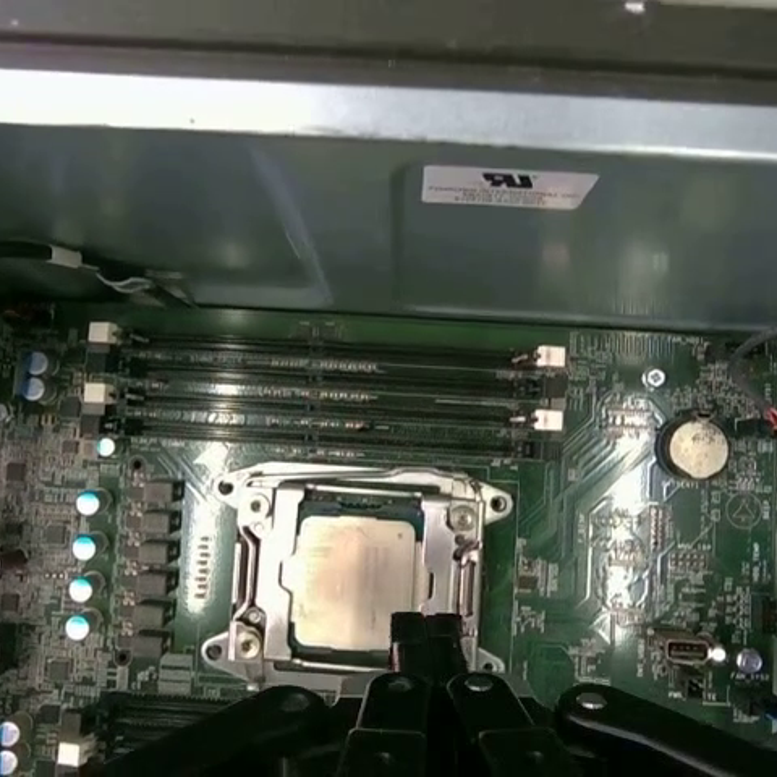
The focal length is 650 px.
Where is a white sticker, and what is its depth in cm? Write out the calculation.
Pixel: (497, 186)
Endpoints: (422, 183), (587, 192)
Apparent size = √((587 − 422)² + (192 − 183)²) = 165 px
Physical size ≈ 3.0 cm
Distance from the camera = focal length × physical size / apparent size = 650 × 3.0 / 165 = 11.8 cm
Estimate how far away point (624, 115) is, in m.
0.077
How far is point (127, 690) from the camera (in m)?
0.217
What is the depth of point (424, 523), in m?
0.213
